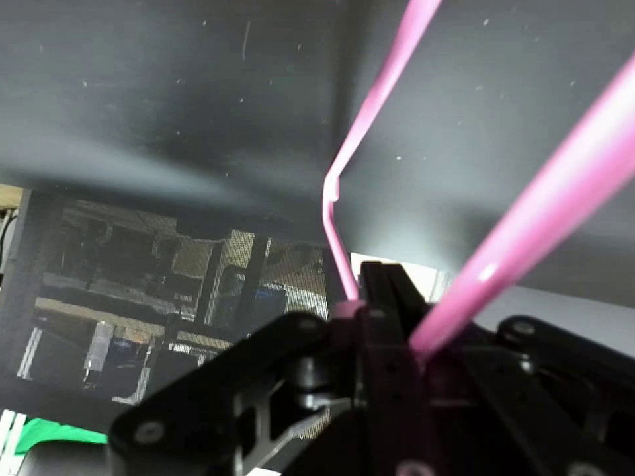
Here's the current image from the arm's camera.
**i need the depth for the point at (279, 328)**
11.9 centimeters

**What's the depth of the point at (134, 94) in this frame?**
28.6 centimeters

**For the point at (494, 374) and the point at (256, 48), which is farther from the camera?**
the point at (256, 48)

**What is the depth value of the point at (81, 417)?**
64.8 centimeters

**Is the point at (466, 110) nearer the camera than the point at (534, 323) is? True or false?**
false

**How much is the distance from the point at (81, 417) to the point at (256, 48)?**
61.1 centimeters

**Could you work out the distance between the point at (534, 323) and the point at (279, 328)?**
6.4 centimeters

